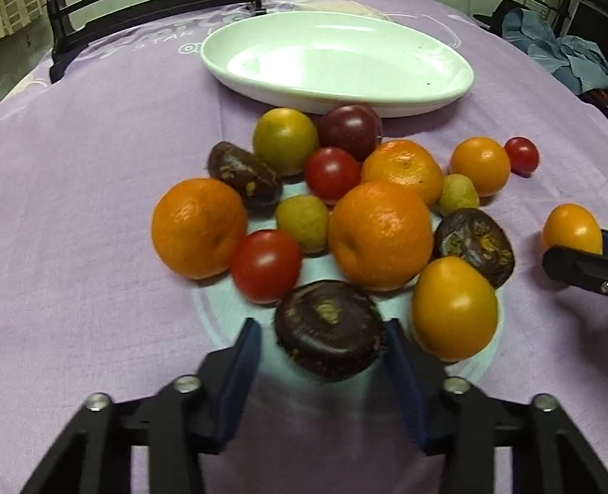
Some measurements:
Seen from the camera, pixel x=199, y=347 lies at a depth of 12.2cm.
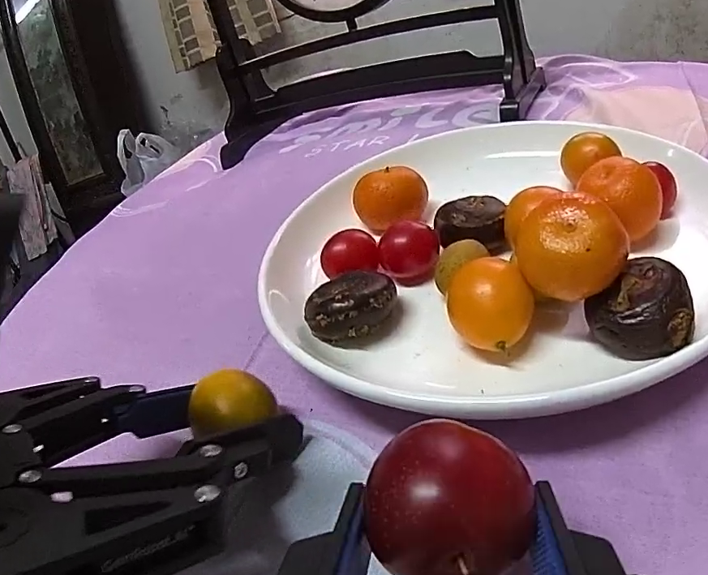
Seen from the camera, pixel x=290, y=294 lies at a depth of 24.8cm.
